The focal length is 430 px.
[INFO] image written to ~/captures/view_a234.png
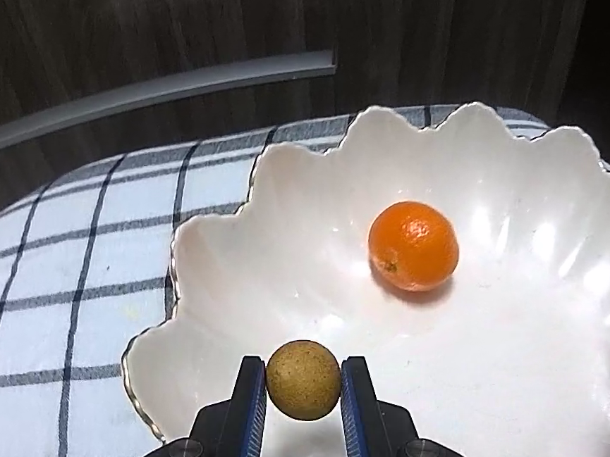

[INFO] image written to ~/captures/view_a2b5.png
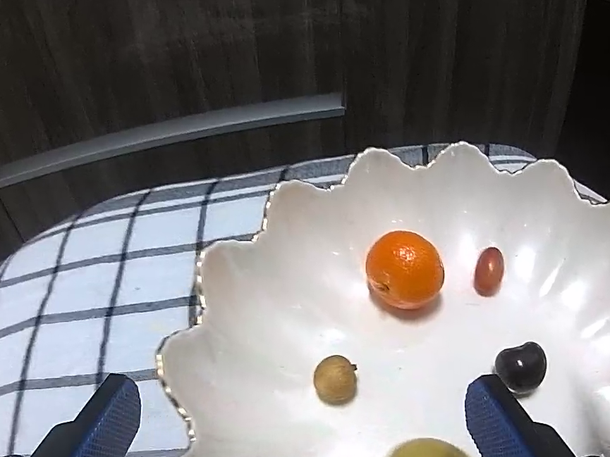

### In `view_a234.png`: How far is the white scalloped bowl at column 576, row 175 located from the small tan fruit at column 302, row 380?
It's about 20.5 cm.

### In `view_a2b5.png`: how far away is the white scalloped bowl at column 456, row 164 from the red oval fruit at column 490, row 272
My estimate is 7.4 cm.

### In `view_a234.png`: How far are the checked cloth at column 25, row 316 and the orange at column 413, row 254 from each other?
Around 23.0 cm, point to point.

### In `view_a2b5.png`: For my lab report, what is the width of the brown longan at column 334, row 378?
Around 2.2 cm, I'd say.

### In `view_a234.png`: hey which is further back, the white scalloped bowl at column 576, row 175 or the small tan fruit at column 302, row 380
Farther: the white scalloped bowl

